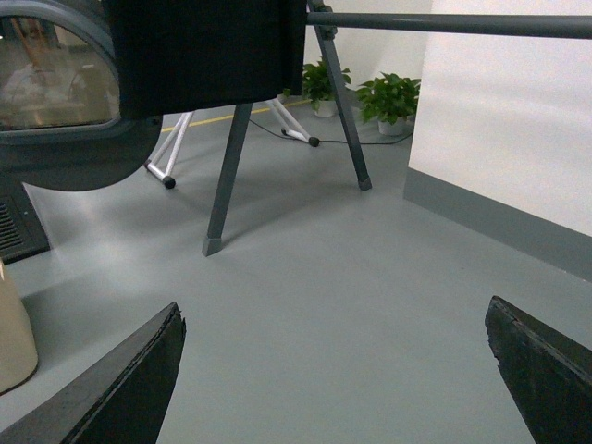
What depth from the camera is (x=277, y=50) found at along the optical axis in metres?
0.853

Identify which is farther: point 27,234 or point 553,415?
point 27,234

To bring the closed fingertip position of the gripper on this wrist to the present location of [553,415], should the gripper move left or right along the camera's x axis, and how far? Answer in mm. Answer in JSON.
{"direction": "right", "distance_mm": 46}

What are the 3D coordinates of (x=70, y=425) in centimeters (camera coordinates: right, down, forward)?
(-3.7, 3.3, 6.0)

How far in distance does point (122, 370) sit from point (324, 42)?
1.108 metres

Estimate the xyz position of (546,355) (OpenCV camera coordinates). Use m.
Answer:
(0.053, 0.027, 0.077)

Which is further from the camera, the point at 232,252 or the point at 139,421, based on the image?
the point at 232,252

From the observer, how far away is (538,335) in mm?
82

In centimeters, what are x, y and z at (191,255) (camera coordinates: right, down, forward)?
(-30.2, 8.5, 106.6)

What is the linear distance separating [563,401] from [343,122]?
118.8 cm

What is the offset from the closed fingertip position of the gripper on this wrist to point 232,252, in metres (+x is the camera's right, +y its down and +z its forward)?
(-0.194, 0.055, 0.977)

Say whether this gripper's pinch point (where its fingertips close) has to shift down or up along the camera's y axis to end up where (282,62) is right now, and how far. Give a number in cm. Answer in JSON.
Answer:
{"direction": "up", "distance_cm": 41.2}

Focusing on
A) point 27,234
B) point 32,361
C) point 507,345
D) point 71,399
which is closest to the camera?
point 71,399

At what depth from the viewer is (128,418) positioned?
7.3 centimetres

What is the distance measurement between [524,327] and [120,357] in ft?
0.297

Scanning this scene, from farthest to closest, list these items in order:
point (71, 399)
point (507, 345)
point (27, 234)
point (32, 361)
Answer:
point (27, 234)
point (32, 361)
point (507, 345)
point (71, 399)

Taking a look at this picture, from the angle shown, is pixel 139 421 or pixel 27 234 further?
pixel 27 234

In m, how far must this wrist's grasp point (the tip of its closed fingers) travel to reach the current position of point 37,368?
0.928

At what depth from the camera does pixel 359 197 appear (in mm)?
1348

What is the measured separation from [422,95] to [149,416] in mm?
1240

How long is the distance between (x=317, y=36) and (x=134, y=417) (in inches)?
43.85

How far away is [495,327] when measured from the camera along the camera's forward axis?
0.095m

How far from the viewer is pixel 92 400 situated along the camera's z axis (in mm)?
65

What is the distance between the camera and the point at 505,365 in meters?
0.091

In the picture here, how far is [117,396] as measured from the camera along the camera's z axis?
69 mm

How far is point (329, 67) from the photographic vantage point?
1.067 metres
